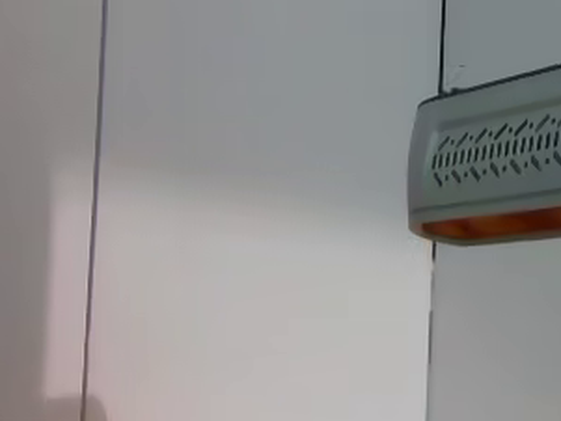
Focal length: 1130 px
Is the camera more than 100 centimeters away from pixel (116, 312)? no
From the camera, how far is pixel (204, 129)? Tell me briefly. 72.6 centimeters.
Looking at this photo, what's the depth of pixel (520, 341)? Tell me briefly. Looks like 93.4 centimeters.
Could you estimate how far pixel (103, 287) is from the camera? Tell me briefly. Estimated at 65.3 centimeters.
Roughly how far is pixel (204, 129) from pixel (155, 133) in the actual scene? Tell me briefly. approx 4.5 centimeters
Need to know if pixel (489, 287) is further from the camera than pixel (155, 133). yes
